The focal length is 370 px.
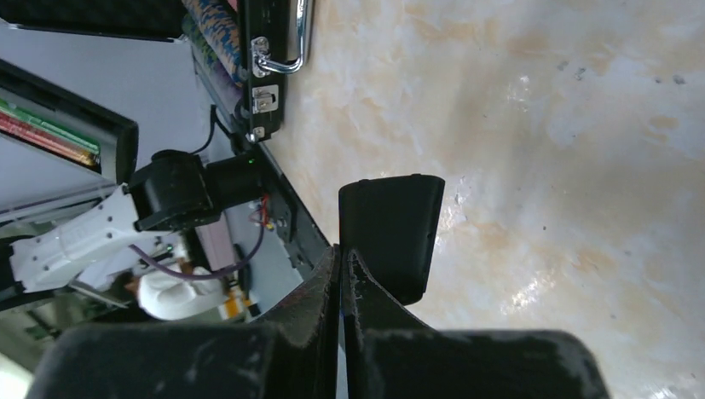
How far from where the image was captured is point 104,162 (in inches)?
5.24

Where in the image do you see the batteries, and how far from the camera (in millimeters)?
[43, 135], 127 millimeters

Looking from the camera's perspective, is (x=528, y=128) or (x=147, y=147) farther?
(x=147, y=147)

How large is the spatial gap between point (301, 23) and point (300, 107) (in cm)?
8.4

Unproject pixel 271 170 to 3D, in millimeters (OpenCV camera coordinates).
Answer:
(-100, -35, 454)

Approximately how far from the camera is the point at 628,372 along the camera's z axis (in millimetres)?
148

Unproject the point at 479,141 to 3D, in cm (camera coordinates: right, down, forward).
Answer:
(6.1, -2.8, 17.7)

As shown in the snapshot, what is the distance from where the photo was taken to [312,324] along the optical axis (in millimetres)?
75

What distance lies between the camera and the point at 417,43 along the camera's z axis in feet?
0.627

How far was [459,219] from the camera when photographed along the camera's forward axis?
0.205 meters

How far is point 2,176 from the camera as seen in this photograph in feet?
2.015

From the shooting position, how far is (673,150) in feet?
0.372

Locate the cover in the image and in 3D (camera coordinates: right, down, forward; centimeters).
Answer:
(391,234), at (1.5, 1.4, 14.5)

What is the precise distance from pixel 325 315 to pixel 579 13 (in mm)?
128

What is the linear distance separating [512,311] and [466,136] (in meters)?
0.095

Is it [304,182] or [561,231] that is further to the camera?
[304,182]

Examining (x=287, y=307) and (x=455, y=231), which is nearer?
(x=287, y=307)

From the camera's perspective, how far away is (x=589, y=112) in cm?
13.0

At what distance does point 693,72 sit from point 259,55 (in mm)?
271
